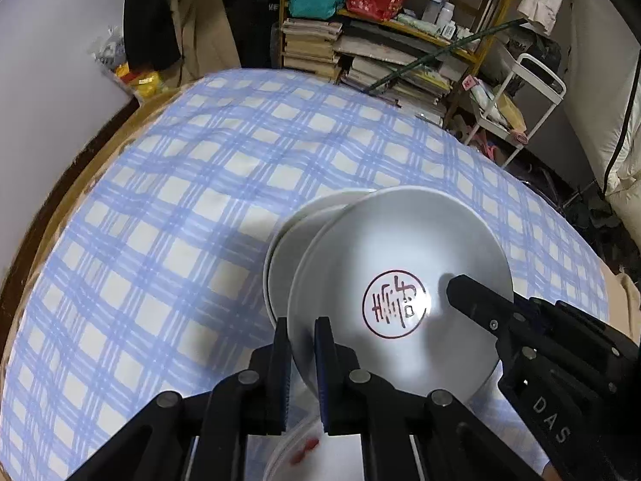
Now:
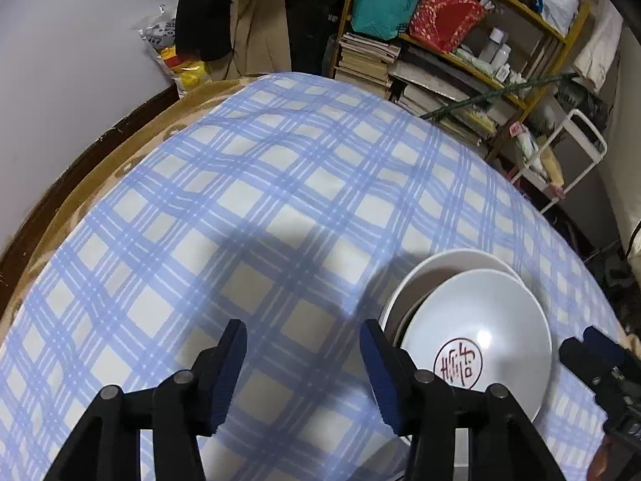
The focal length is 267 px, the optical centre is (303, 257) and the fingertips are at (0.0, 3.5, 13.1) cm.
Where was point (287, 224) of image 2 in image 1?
[208, 203]
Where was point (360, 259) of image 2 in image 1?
[266, 219]
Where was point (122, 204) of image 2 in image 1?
[91, 214]
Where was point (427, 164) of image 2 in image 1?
[343, 129]
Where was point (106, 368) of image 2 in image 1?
[89, 340]
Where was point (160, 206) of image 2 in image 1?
[118, 210]
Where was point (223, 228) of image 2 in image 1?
[162, 216]
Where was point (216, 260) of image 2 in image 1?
[158, 240]
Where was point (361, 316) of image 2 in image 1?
[269, 265]
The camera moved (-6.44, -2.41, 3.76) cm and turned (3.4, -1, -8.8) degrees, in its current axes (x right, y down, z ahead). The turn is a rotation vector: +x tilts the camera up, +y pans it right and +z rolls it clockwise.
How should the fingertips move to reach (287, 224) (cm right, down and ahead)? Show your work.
Match in image 1: (208, 203)
Lens distortion: too large to triangulate
Depth by eye ≈ 20.5 cm
Right of the camera = (x − centre x) × depth / focal length = (287 − 303) × 20.5 / 267 = -1.2 cm
Down from the camera = (y − centre y) × depth / focal length = (224 − 257) × 20.5 / 267 = -2.5 cm
Offset = (right, down, depth) − fingertips = (-1.2, -2.5, 20.5) − (0.0, 3.5, 13.1) = (-1.2, -6.0, 7.4) cm
If I closed now, would that point be between the fingertips? no
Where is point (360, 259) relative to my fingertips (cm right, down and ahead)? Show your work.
Match in image 1: (266, 219)
Lens distortion: small
Corrected for the turn = (266, 219) rotated by (-3.4, 1, 8.8) degrees = (276, 230)
Parallax in x = 276 − 360 = -84 px
Pixels from centre = 276 − 303 = -27 px
Depth = (focal length × move right − pixels from centre × move ahead) / parallax = (267 × (-6.44) − (-27) × 3.76) / (-84) = (-1719.48 − (-101.52)) / (-84) = -1617.96 / (-84) = 19.3 cm
Right of the camera = (x − centre x) × depth / focal length = (360 − 303) × 19.3 / 267 = 4.1 cm
Down from the camera = (y − centre y) × depth / focal length = (259 − 257) × 19.3 / 267 = 0.1 cm
Offset = (right, down, depth) − fingertips = (4.1, 0.1, 19.3) − (0.0, 3.5, 13.1) = (4.1, -3.4, 6.2) cm
If I closed now, would that point be between the fingertips? no
